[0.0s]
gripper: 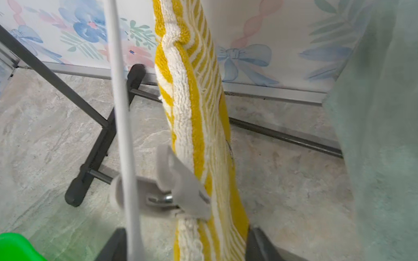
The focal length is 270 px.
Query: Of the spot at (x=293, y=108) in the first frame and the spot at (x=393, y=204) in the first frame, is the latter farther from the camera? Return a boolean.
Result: false
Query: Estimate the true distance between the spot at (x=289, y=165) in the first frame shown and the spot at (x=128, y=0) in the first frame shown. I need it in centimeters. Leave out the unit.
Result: 40.5
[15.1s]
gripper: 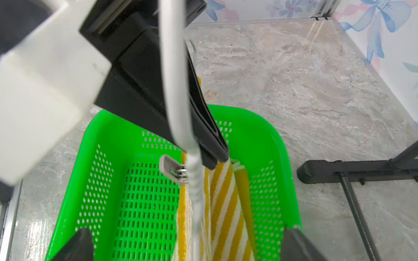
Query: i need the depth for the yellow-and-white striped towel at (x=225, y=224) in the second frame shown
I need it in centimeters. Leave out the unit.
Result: 35.1
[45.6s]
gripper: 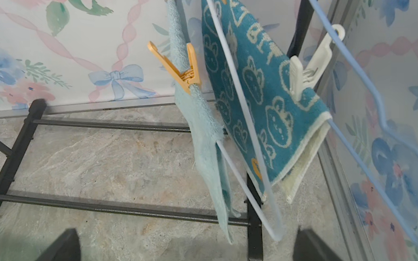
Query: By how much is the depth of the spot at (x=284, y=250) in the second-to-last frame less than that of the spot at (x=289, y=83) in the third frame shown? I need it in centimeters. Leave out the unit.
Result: 15.5
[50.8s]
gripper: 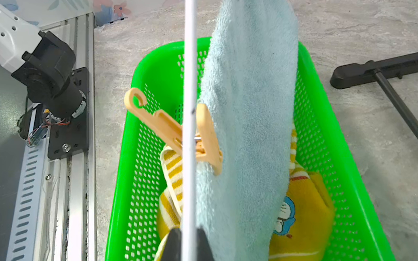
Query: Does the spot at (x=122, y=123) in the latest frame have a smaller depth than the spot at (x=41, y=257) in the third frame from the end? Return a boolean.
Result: false
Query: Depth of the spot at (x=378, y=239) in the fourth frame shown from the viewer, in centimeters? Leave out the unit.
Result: 26.9
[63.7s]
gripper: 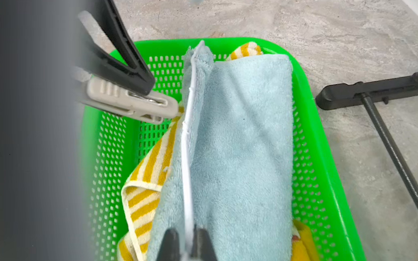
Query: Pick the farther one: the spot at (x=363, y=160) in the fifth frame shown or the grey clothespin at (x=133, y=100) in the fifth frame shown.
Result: spot at (x=363, y=160) in the fifth frame shown
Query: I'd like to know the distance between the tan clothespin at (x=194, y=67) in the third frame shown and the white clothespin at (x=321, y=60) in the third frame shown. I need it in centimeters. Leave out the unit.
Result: 11.3
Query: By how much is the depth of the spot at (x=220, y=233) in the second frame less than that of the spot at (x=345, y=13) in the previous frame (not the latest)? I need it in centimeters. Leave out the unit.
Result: 22.3
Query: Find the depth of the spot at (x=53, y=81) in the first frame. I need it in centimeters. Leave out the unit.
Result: 42.1
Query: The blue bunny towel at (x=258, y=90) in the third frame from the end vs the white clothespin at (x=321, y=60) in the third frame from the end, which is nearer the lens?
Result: white clothespin
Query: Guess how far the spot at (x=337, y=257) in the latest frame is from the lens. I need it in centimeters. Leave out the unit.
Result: 27.6
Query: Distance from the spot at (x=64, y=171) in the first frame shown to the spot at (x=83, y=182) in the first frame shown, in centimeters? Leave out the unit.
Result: 7.6
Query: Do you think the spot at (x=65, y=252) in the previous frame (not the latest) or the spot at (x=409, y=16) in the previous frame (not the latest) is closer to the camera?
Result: spot at (x=65, y=252) in the previous frame (not the latest)
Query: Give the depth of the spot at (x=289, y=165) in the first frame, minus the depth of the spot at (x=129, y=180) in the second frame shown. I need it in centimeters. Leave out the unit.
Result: 9.7
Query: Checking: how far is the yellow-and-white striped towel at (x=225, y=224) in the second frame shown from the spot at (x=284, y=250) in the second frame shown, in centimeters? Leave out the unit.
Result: 25.9
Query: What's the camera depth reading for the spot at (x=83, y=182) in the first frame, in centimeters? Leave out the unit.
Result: 54.4
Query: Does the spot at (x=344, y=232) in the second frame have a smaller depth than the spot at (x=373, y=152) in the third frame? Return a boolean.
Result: true
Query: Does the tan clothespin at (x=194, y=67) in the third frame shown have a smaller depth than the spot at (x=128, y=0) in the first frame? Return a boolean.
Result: true
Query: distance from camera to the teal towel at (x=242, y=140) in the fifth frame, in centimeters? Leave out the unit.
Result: 29.4
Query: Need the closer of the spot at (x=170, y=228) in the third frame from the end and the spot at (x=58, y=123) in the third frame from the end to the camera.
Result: spot at (x=170, y=228) in the third frame from the end
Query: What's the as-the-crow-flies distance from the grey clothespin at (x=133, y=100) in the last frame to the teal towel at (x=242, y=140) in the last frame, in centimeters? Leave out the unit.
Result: 15.6
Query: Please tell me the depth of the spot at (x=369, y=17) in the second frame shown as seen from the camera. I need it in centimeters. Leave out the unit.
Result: 65.3
